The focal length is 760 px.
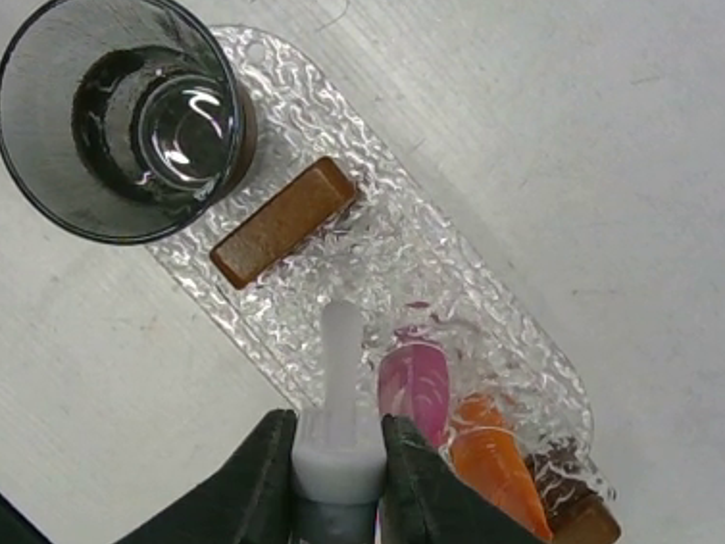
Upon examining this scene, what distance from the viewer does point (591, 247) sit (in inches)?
14.29

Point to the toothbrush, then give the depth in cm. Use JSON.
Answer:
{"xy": [343, 366], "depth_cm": 14.1}

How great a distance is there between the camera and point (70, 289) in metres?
0.37

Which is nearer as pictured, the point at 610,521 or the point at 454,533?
the point at 454,533

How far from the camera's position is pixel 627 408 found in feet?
1.22

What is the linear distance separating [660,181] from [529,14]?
0.320ft

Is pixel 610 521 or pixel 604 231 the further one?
pixel 604 231

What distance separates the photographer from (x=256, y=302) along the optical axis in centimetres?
36.9

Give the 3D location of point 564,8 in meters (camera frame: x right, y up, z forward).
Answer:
(0.090, 0.117, 0.350)

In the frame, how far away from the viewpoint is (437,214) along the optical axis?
1.183ft

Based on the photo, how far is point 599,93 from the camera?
0.35 meters

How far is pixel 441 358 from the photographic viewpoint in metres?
0.35

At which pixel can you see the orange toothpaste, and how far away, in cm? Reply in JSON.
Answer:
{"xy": [502, 477], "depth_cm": 26.6}

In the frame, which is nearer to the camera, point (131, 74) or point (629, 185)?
point (131, 74)

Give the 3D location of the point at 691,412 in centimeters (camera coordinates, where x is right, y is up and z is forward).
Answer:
(16.3, -7.0, 37.2)

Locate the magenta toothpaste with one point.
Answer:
(414,389)

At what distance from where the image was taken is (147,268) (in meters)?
0.37

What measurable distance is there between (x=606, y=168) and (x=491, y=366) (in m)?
0.11

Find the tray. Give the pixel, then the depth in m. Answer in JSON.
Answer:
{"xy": [402, 241], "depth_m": 0.361}

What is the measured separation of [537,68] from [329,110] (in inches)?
3.80

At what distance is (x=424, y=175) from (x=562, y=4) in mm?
97
